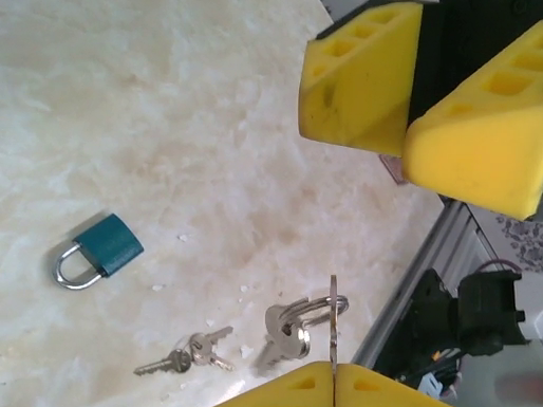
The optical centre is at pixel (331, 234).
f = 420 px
Output the position of the silver key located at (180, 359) minus the position of the fingertips, along camera axes x right, y down, z forward, in cm.
(-12.2, 6.7, 23.9)
Describe the blue padlock's position with the gripper's fingertips as the reference point: three values x, y, z in cm, camera axes x right, y down, z forward.
(-16.5, -2.5, 21.3)
